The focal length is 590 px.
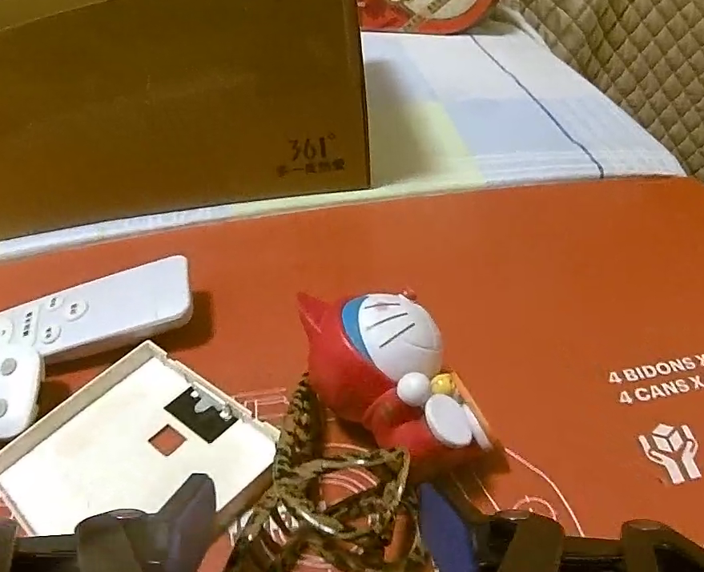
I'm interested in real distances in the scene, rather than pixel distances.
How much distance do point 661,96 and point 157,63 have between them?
696 millimetres

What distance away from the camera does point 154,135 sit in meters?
0.299

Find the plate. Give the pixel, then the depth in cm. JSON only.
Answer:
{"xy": [134, 432], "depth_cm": 21.2}

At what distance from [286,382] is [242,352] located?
0.086ft

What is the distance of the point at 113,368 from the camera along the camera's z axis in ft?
0.752

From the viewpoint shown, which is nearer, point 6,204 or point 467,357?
point 467,357

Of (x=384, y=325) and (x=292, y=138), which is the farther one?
(x=292, y=138)

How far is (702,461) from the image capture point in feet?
0.605

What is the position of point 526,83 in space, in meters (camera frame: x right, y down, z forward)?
(0.145, -0.169, 0.464)

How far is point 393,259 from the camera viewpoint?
288mm

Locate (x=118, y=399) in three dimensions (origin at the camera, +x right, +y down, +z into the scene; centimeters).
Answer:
(-9.3, 4.4, 22.5)

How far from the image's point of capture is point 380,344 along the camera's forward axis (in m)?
0.182

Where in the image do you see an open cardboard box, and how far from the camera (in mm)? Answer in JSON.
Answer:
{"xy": [94, 95], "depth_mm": 278}

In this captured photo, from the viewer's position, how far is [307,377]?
212 millimetres

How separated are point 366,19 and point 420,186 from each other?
0.335m

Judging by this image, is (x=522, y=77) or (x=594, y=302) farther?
(x=522, y=77)

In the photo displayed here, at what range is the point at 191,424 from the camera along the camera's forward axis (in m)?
0.213

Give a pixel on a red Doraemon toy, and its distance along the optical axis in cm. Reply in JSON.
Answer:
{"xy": [390, 368], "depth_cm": 18.0}

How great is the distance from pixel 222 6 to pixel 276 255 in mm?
126

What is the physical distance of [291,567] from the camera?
0.549ft
